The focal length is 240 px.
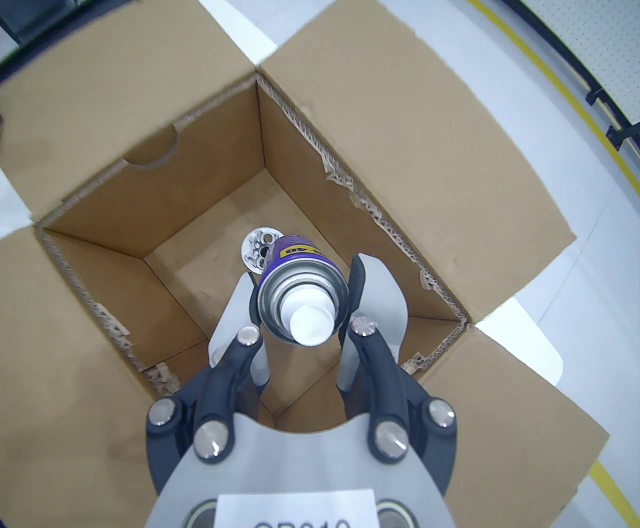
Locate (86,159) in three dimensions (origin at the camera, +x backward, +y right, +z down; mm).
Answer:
(-186, -185, -94)

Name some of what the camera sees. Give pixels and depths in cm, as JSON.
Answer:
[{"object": "spray can", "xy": [302, 291], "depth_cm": 10.1}, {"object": "metal disc", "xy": [255, 246], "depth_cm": 29.3}]

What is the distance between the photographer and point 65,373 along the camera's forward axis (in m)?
0.17

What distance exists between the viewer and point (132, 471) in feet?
0.53

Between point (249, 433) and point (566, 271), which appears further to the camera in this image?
point (566, 271)

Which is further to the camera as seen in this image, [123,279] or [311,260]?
[123,279]

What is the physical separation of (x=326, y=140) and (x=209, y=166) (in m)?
0.14

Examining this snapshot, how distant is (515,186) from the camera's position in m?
0.20

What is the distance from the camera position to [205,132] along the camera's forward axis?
0.22 m

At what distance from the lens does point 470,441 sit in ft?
0.60

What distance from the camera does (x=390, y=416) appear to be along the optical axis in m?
0.06

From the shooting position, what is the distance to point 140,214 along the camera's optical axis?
10.04 inches

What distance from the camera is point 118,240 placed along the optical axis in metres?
0.26

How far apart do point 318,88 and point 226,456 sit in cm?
26.0

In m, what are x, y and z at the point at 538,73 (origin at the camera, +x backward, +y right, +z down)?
(-1.273, 1.400, -1.239)

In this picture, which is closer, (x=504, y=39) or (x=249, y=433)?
(x=249, y=433)

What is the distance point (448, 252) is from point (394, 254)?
0.05 meters

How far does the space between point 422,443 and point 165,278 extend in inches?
13.83
